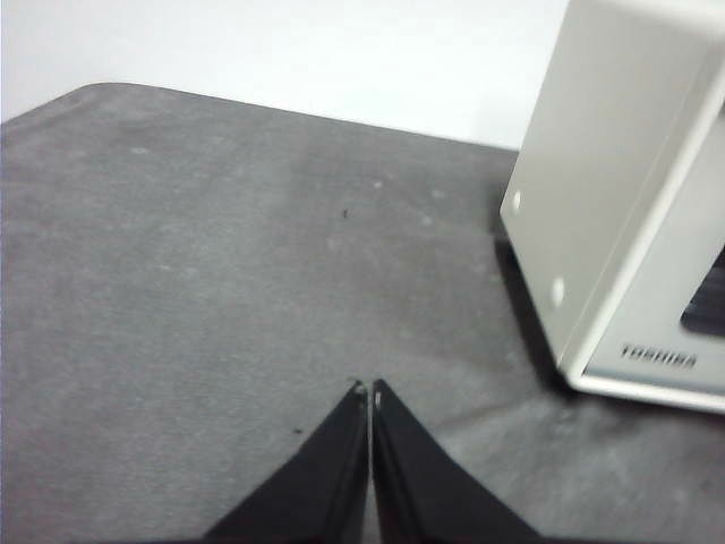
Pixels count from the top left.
For the log: distance between the surface at [135, 217] and the surface at [242, 175]? Report lengths in cm.
about 12.7 cm
Distance of the surface at [242, 175] from camera < 100 cm?
yes
camera to the surface at [13, 303] distance pls
Report lengths in cm.
about 30.5 cm
